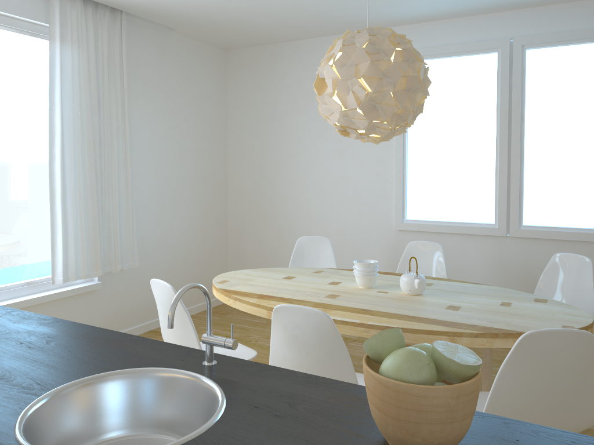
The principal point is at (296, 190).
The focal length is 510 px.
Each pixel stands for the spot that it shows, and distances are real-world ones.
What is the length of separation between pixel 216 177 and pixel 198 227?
573 mm

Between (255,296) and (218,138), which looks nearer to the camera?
(255,296)

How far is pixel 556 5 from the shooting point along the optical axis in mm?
3933

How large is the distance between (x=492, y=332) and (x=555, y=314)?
1.63 feet

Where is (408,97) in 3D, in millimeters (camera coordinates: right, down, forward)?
(577, -481, 2652)

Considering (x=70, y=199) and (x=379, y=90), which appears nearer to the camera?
(x=379, y=90)

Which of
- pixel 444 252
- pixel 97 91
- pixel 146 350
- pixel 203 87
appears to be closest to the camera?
pixel 146 350

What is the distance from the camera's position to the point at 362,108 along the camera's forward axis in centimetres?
261

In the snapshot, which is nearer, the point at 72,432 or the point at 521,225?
the point at 72,432

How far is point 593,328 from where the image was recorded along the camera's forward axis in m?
2.41

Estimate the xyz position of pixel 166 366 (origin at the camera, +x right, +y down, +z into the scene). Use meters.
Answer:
(-0.32, 0.43, 1.26)

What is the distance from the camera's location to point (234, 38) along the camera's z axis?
16.3ft

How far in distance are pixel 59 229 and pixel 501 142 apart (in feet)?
11.3

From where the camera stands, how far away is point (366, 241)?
187 inches

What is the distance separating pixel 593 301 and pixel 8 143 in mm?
3897

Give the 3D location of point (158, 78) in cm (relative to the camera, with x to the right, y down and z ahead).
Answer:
(-124, -100, 460)

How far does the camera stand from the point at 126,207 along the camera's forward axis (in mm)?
4228

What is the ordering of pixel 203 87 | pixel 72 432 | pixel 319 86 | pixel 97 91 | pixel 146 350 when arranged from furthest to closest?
pixel 203 87 → pixel 97 91 → pixel 319 86 → pixel 146 350 → pixel 72 432

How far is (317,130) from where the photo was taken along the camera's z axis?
4.97 m

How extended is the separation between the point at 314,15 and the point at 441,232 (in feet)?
6.90

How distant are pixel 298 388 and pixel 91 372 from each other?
0.50m

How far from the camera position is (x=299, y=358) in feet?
6.79

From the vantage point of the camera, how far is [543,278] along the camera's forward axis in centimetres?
337
